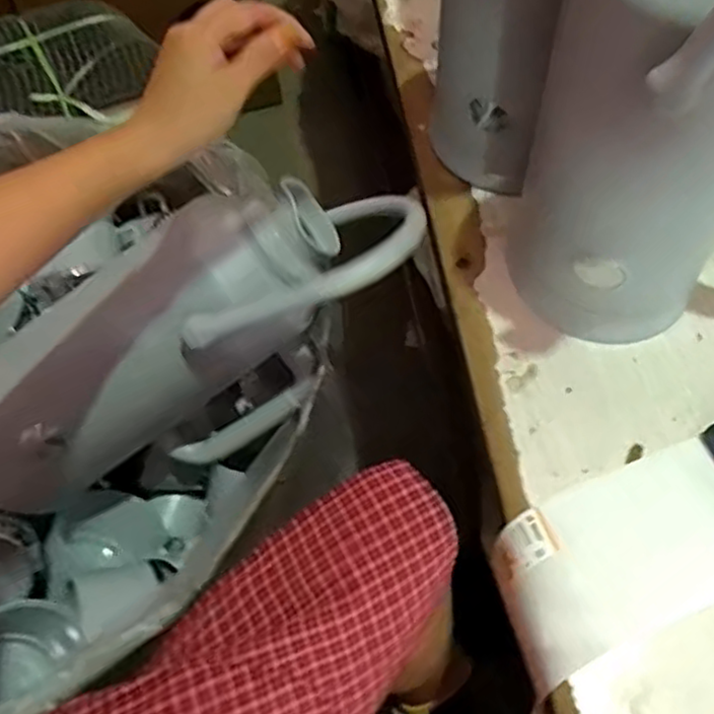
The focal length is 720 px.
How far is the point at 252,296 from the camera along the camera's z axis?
2.080 ft

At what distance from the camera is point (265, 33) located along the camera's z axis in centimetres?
46.4

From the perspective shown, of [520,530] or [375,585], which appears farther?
[520,530]

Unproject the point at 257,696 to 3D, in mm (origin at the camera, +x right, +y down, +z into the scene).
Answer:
(-54, 194, 486)

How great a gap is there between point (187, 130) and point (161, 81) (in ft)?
0.116

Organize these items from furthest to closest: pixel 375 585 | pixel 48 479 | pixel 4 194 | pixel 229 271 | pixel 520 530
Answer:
pixel 48 479
pixel 229 271
pixel 520 530
pixel 375 585
pixel 4 194

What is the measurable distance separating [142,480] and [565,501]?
53.4 centimetres

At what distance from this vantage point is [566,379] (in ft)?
1.956

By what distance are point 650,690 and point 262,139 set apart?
173.5 centimetres

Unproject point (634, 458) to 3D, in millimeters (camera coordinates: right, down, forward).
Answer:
(216, 78, 557)

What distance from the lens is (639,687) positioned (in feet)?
1.608

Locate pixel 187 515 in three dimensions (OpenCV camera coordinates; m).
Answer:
(-0.192, 0.177, 0.943)

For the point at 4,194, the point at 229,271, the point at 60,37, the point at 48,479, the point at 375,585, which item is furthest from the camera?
the point at 60,37

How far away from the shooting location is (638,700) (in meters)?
0.488

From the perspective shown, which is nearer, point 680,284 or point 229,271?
point 680,284

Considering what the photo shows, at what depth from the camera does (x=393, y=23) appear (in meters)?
0.845

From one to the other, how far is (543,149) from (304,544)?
1.095ft

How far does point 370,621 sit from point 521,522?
0.129 m

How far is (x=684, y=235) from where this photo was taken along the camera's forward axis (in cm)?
50.2

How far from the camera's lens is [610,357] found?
60.5cm

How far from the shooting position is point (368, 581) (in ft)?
1.617

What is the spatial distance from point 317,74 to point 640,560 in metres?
1.786

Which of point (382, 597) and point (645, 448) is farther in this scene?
point (645, 448)
